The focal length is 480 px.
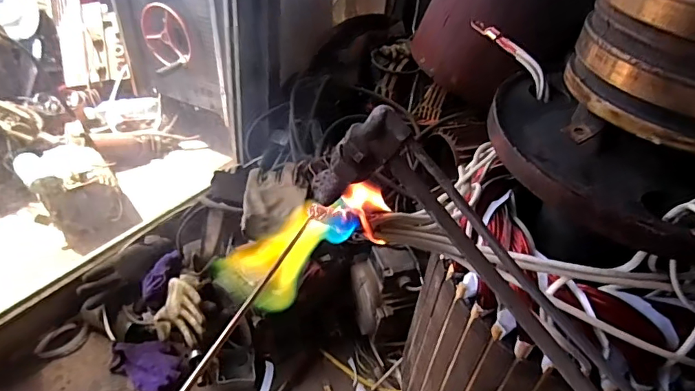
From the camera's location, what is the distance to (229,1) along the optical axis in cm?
99.7

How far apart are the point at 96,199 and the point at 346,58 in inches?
28.21

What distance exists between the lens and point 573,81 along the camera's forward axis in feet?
1.003

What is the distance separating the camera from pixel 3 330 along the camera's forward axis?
87.3 cm

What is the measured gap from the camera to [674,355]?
0.298m

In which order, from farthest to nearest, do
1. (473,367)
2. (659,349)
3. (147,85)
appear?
(147,85)
(473,367)
(659,349)

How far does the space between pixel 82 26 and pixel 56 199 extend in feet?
2.472

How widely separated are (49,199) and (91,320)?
0.308m

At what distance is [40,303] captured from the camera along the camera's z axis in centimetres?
93.3

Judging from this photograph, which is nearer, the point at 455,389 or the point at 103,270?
the point at 455,389

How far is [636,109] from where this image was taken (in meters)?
0.272

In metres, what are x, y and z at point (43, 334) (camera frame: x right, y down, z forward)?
(-0.600, 0.274, 0.944)

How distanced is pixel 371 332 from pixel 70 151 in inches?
32.85

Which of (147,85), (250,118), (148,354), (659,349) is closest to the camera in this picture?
(659,349)

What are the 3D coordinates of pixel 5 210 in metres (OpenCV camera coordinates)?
(-0.561, 0.025, 0.784)

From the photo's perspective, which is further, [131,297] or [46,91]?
[46,91]

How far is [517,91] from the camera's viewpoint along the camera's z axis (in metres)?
0.368

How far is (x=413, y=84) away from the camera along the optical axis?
1.256 meters

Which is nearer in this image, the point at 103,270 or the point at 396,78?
the point at 103,270

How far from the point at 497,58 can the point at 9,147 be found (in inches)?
48.88

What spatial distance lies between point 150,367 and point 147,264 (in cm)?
22.1

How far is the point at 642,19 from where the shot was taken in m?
0.255

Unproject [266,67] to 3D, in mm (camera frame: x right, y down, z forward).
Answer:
(-189, -298, 1116)
